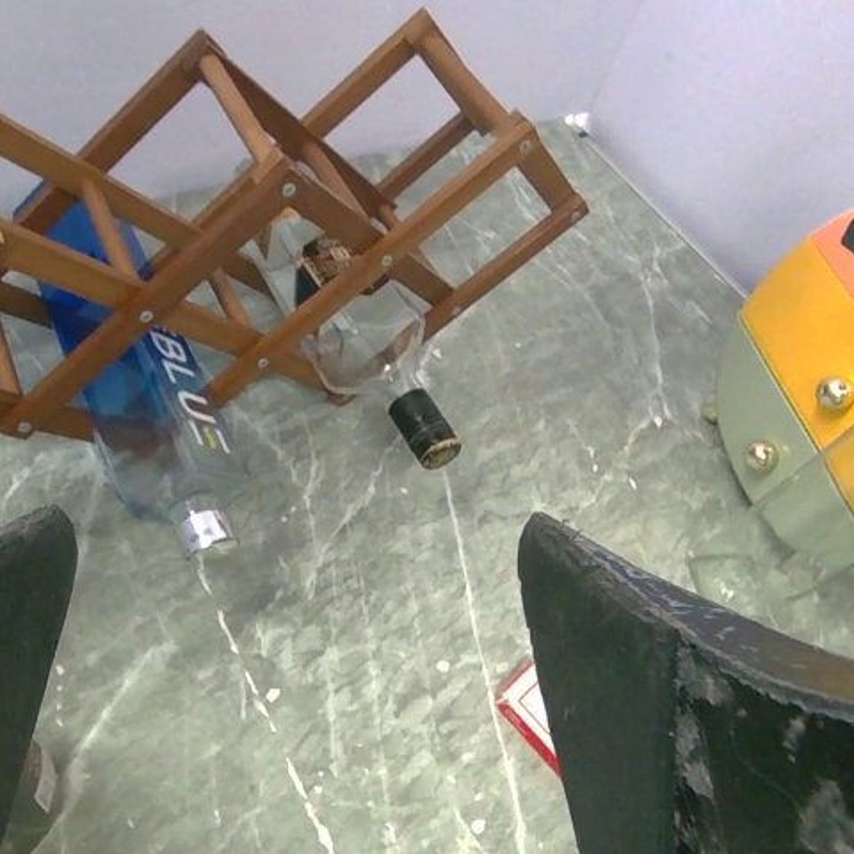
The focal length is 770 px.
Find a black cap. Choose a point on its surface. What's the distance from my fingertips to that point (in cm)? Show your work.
Where the fingertips would meet: at (293, 522), depth ~ 14.9 cm
Black cap: at (418, 418), depth ~ 48.6 cm
Forward = object depth - fingertip depth = 48.6 - 14.9 = 33.7 cm
Right of the fingertips ~ 6.5 cm
Down from the fingertips ~ -2.6 cm
Total distance = sqrt(forward**2 + right**2 + down**2) = sqrt(33.7**2 + 6.5**2 + (-2.6)**2) = 34.4 cm
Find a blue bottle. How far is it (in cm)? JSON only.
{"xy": [173, 463], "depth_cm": 43.9}
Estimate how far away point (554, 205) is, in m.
0.528
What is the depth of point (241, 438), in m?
0.572
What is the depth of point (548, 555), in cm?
13.0
